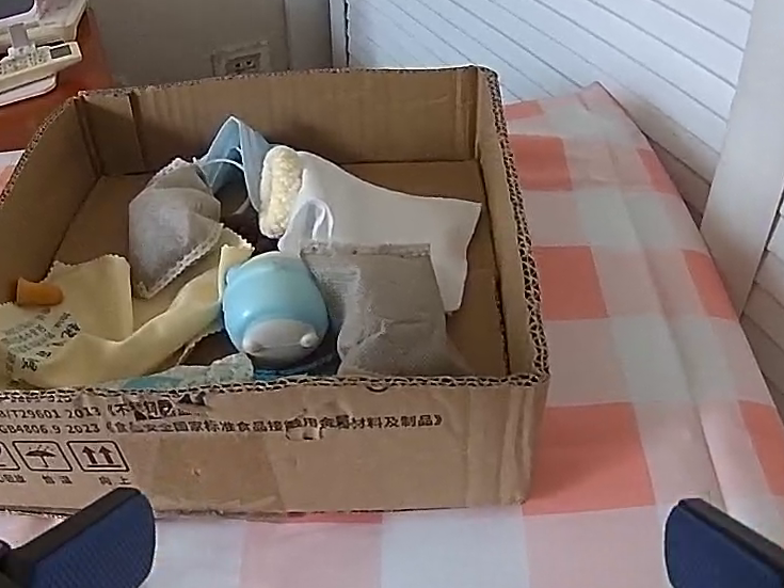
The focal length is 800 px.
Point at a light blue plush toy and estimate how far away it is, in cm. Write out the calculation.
Pixel: (273, 317)
Endpoints: (226, 333), (320, 290)
Apparent size = √((320 - 226)² + (333 - 290)²) = 103 px
Actual size ≈ 4.3 cm
Distance = focal length · actual size / apparent size = 800 · 4.3 / 103 = 33.4 cm
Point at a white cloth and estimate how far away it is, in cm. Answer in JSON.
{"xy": [410, 215], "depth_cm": 40.8}
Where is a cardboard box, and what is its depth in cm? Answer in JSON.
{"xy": [227, 449], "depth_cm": 27.3}
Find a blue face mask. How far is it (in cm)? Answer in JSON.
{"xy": [230, 144], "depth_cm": 43.4}
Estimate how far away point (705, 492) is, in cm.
31.1
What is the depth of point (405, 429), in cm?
26.7
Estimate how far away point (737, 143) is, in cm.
40.8
